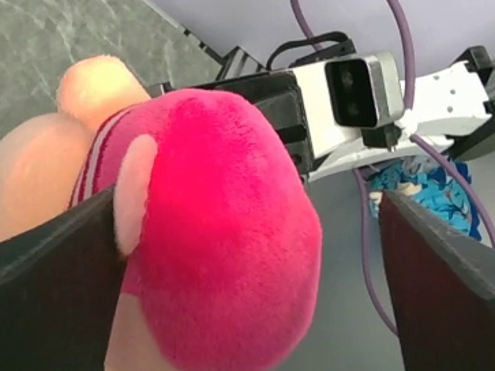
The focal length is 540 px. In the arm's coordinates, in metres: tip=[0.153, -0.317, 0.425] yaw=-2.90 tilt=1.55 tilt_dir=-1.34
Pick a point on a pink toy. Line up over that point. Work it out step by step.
Pink toy: pixel (217, 221)
Spot straight below the gripper: (256, 199)
Offset right in the picture ~ -0.012 m
Offset up in the picture ~ -0.011 m
Picture right, in the arm's axes = (cos(yaw), sin(yaw)) = (cos(-2.90), sin(-2.90)) = (-0.971, -0.239)
Picture up, in the arm's axes = (-sin(yaw), cos(yaw)) = (0.239, -0.971)
Move = offset right * picture right + offset up * picture up = -0.012 * (-0.971, -0.239) + (-0.011) * (0.239, -0.971) = (0.009, 0.014) m
New position = tip + move = (0.153, -0.317) + (0.009, 0.014) = (0.162, -0.303) m
Distance to move = sqrt(0.009**2 + 0.014**2) = 0.017 m
Lined up before the move (within 0.02 m)? 0.017 < 0.02, so yes
